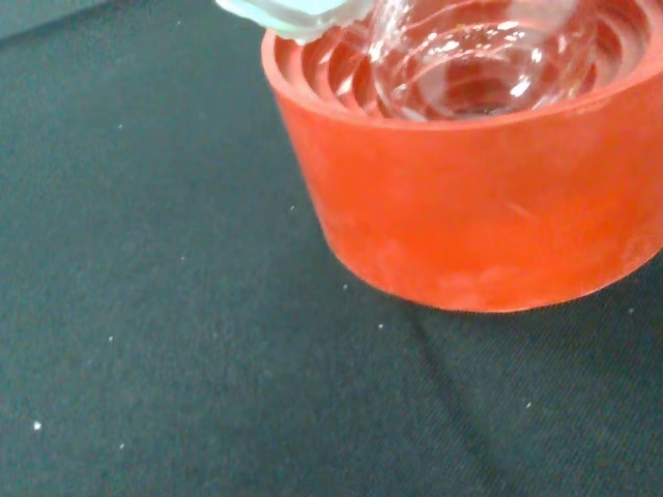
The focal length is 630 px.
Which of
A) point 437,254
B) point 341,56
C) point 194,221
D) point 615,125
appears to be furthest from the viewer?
point 194,221

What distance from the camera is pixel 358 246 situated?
0.142m

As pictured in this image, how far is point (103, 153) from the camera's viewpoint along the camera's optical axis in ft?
0.731

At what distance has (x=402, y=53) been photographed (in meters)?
0.141

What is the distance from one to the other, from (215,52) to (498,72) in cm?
15.3

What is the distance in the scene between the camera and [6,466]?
0.138 metres

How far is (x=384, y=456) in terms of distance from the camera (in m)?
0.120

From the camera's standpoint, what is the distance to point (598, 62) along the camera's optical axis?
0.137 m

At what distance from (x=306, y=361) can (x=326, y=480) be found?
0.028 meters

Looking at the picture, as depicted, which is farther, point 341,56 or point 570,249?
point 341,56

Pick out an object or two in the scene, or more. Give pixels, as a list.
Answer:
- clear round-bottom flask (483,51)

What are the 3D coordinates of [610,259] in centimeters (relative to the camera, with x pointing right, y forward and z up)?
(5.6, 12.9, -0.2)

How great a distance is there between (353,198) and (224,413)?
5.3cm

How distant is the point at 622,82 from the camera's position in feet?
0.341

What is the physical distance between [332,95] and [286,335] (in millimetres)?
55

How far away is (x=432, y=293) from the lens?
137 millimetres

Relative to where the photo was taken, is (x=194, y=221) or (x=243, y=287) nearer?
(x=243, y=287)

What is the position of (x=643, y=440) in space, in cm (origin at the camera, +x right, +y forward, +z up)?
(5.4, 11.1, -3.3)
